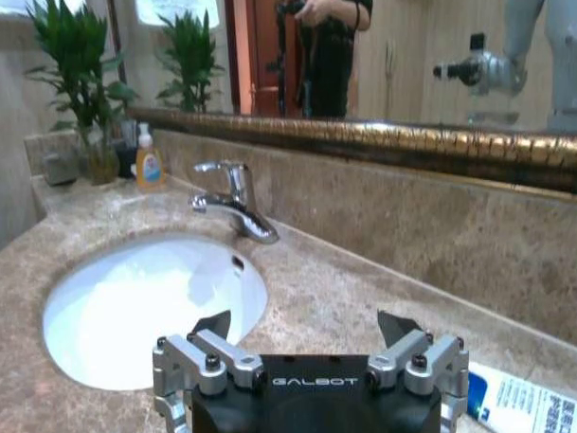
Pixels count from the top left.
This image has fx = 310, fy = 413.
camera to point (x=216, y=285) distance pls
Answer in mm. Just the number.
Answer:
613
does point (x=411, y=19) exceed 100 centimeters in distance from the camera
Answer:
Yes.
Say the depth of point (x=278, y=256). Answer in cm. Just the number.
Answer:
58.0
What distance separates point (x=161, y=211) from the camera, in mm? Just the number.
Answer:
835
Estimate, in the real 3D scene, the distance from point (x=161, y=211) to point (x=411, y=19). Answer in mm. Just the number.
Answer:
2311
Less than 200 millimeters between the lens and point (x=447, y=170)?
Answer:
No.
